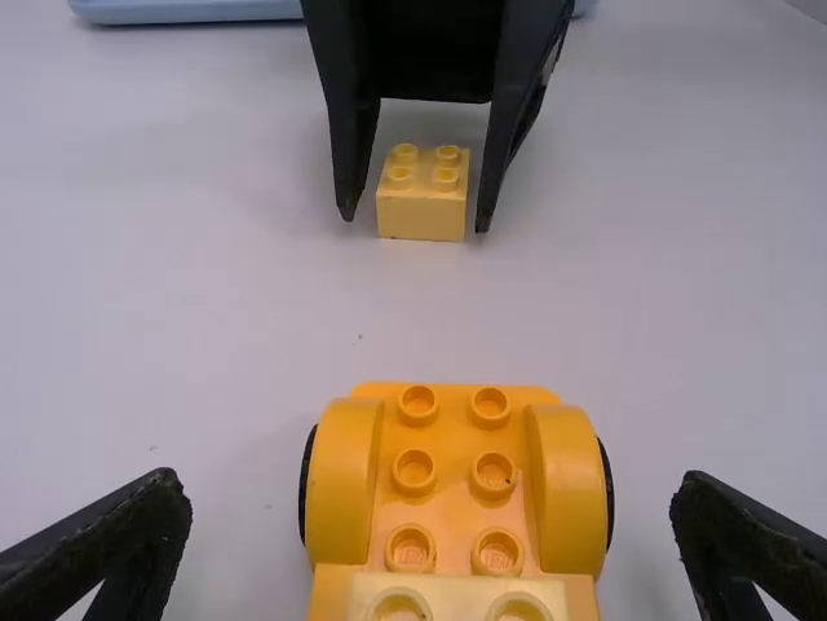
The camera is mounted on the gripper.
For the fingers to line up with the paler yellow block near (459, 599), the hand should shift 0.005 m to the right.
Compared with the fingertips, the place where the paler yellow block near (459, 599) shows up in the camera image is lower.
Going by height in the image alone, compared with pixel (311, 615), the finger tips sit higher.
